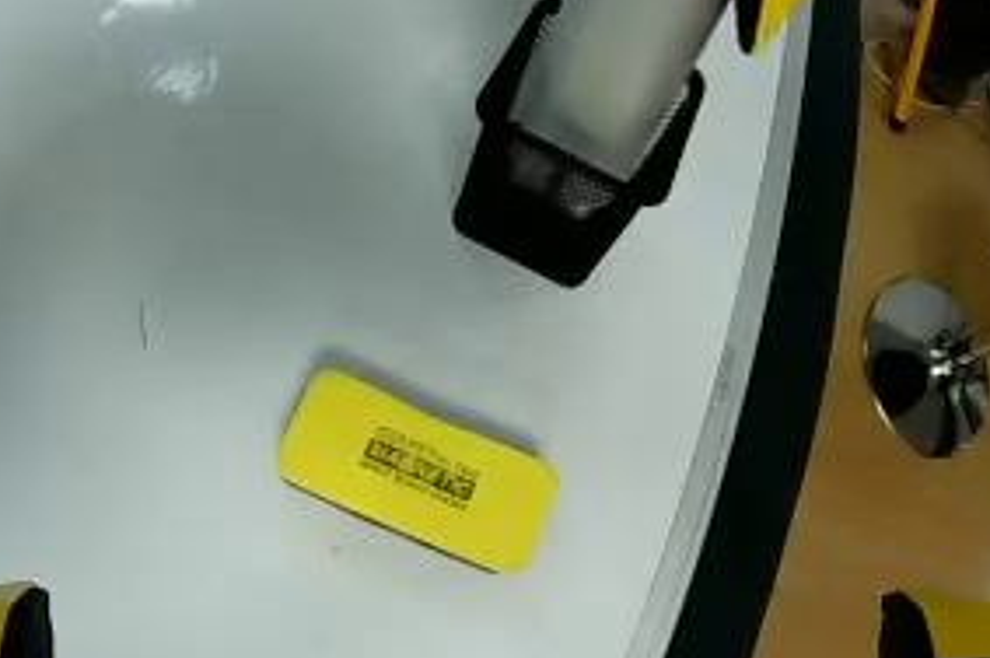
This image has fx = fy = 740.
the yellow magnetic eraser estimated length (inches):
4.3
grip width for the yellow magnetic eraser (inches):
1.8
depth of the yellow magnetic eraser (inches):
11.2
